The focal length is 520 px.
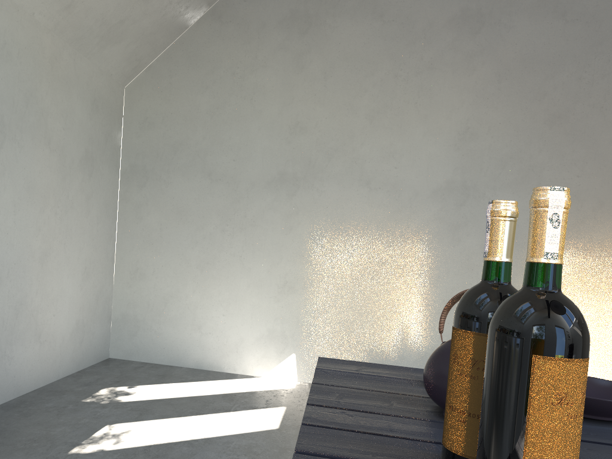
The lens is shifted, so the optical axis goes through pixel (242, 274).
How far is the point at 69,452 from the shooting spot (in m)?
2.54

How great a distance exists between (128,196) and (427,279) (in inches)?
101

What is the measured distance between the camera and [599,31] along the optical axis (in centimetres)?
379

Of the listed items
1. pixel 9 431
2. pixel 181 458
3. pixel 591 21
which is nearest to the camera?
pixel 181 458

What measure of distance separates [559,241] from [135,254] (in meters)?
4.22

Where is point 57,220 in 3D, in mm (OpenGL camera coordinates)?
(-1271, 374, -3627)

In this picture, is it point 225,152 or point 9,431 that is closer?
point 9,431

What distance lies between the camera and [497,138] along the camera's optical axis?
3.95 meters

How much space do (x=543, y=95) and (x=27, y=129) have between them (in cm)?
365

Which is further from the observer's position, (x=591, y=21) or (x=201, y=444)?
(x=591, y=21)

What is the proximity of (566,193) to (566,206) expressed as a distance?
1 cm

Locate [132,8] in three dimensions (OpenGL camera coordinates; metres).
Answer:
(-0.75, 1.88, -3.71)

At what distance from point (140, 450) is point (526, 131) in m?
3.54

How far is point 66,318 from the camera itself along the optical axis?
151 inches

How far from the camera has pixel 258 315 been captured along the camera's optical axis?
4351 mm

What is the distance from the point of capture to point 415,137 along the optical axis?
4066 mm

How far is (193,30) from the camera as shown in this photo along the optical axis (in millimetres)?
4375

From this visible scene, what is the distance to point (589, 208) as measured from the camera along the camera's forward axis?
3.85 m

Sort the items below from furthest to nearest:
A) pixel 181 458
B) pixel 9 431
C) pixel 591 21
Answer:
pixel 591 21, pixel 9 431, pixel 181 458

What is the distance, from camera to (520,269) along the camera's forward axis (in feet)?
13.0

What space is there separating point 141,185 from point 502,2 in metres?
3.16

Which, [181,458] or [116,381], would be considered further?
[116,381]

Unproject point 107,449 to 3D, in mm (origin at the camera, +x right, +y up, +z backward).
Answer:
(-682, -877, -2620)
